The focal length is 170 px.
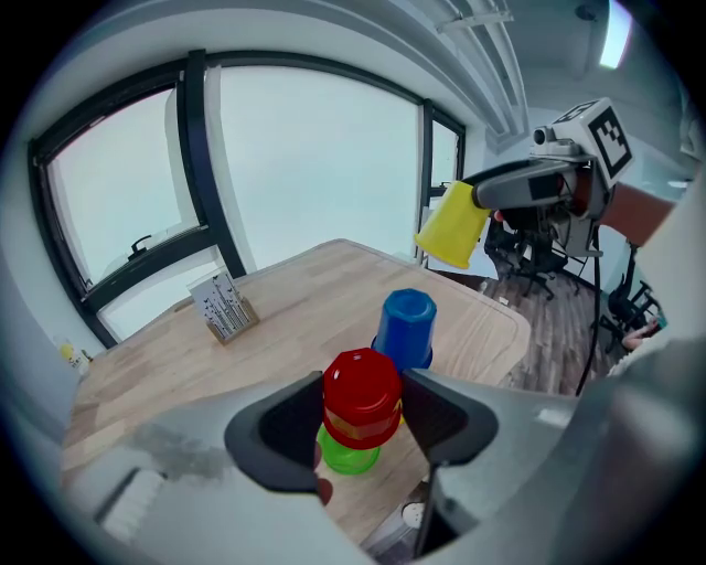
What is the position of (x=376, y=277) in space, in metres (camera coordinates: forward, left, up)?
(0.472, -0.056, 0.027)

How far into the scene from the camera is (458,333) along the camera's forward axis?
0.290 m

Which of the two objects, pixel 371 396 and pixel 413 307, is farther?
pixel 413 307

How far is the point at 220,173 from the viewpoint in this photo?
0.554 m

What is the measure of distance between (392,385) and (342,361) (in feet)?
0.109

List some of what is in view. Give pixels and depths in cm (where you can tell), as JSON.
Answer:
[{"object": "upturned red cup", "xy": [361, 385], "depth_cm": 8.9}, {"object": "upturned blue cup", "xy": [407, 323], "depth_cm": 13.0}, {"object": "green cup", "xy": [350, 456]}]

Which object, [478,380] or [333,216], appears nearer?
[478,380]

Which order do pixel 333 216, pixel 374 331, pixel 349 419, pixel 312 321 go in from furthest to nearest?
pixel 333 216 > pixel 312 321 > pixel 374 331 > pixel 349 419

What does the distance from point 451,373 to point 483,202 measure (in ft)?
0.802

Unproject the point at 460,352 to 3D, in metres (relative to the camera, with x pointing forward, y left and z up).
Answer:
(0.257, -0.183, -0.117)

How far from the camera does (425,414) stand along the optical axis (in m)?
0.064

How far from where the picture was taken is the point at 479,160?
1502 millimetres

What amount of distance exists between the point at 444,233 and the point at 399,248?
63.27 inches

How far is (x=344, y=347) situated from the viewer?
0.288 meters

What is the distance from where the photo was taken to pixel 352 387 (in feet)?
0.290

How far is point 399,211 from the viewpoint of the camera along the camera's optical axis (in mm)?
1433

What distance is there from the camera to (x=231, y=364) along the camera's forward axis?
0.257 meters

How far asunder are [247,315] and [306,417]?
34.9 cm
